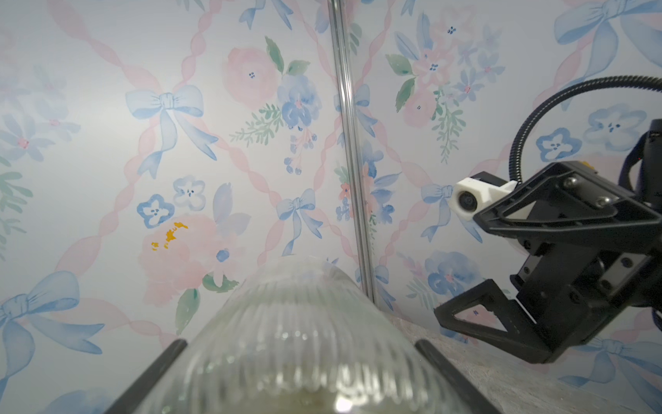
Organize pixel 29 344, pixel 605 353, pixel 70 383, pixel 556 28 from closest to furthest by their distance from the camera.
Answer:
1. pixel 29 344
2. pixel 70 383
3. pixel 556 28
4. pixel 605 353

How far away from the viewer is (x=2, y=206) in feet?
1.111

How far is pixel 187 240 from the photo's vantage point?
0.528 m

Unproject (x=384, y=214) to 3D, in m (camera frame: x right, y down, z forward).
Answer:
(0.165, 0.022, 0.845)

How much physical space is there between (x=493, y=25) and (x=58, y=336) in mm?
958

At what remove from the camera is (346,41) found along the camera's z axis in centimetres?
78.3

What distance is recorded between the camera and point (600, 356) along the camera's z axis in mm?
573

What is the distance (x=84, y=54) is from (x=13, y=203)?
248 mm

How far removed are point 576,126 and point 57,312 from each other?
0.945 metres

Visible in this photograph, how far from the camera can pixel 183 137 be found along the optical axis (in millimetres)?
516

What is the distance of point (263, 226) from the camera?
0.659 metres

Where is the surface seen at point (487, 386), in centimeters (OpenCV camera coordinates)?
(32.7, 35.2, 58.4)

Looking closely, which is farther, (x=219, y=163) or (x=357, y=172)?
(x=357, y=172)

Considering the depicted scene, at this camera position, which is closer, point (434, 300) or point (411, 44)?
point (411, 44)

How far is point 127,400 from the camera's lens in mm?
62

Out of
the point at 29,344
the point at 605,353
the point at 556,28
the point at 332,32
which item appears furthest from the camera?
the point at 332,32

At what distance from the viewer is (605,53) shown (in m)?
0.471

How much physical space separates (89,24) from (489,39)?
75.6 cm

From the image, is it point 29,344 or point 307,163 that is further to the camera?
point 307,163

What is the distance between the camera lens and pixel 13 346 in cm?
34.9

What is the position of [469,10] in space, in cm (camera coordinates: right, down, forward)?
(29.4, -39.5, 57.8)

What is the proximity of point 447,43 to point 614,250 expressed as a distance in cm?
61.0

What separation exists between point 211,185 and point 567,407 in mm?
810
